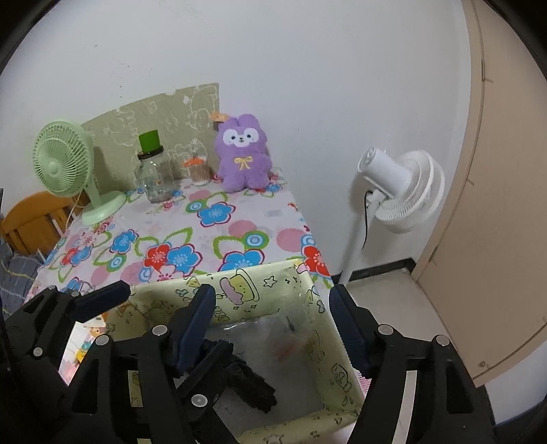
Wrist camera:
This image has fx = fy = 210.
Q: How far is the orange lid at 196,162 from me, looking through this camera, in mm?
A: 496
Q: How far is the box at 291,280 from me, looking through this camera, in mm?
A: 204
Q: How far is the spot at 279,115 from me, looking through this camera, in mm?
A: 544
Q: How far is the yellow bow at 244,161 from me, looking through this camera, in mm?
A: 483
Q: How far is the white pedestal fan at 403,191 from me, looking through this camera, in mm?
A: 525
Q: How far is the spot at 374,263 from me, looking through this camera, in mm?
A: 1107
